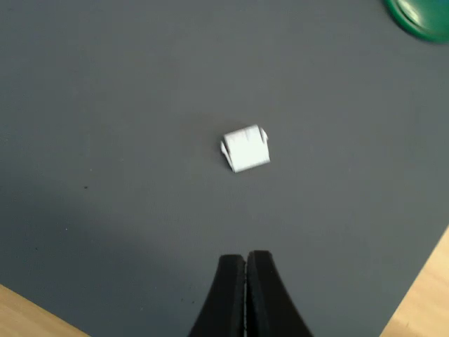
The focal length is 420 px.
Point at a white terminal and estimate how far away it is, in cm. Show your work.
Position in the image: (246, 149)
Edge pixels: (224, 155), (266, 141)
Apparent size = sqrt((266 - 224)**2 + (155 - 141)**2) = 44 px
Real size ~ 2.9 cm
Distance from the camera = focal length * real size / apparent size = 420 * 2.9 / 44 = 27.7 cm
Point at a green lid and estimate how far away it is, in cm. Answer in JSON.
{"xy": [419, 17], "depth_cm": 29.9}
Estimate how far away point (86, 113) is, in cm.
27.6
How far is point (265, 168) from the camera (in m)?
0.292
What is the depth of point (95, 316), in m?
0.282
